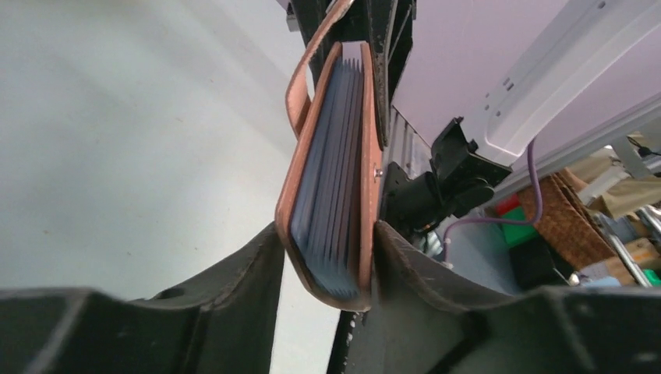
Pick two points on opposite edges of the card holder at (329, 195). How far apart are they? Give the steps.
Physical size ≈ 11.0 cm
Edge pixels: (320, 299), (338, 43)
Apparent size = √((338 - 320)² + (299 - 43)²) = 257 px
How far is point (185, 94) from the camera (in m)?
0.30
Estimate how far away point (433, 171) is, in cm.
42.6
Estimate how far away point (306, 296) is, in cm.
27.8
